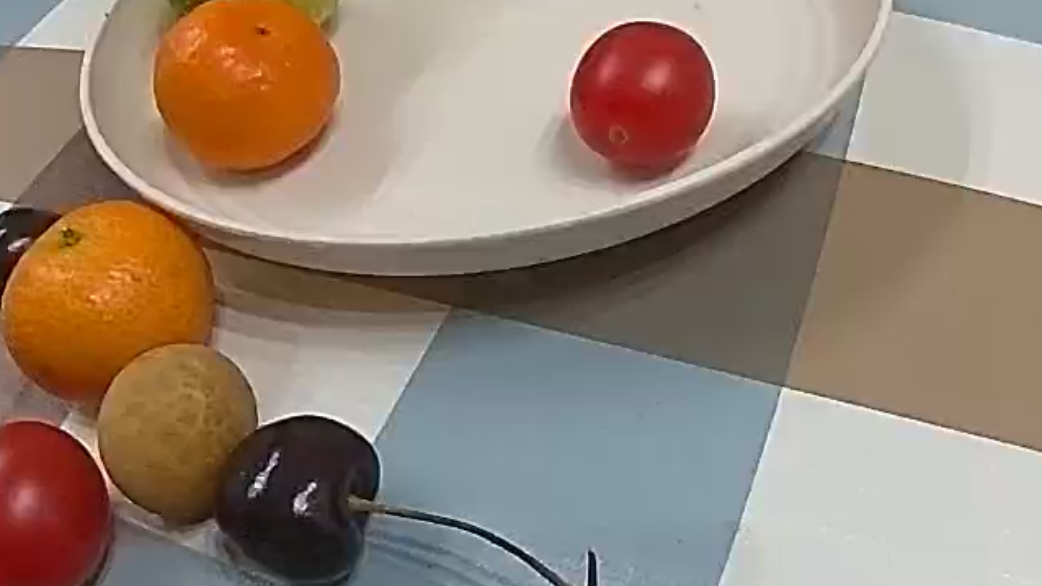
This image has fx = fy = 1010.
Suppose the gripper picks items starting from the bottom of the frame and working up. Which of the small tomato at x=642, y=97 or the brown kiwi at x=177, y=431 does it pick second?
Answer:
the small tomato
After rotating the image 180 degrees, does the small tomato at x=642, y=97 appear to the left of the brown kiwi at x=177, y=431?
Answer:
yes
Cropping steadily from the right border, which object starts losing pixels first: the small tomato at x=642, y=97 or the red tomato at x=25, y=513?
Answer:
the small tomato
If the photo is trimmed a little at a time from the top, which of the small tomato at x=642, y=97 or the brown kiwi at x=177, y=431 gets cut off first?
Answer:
the small tomato
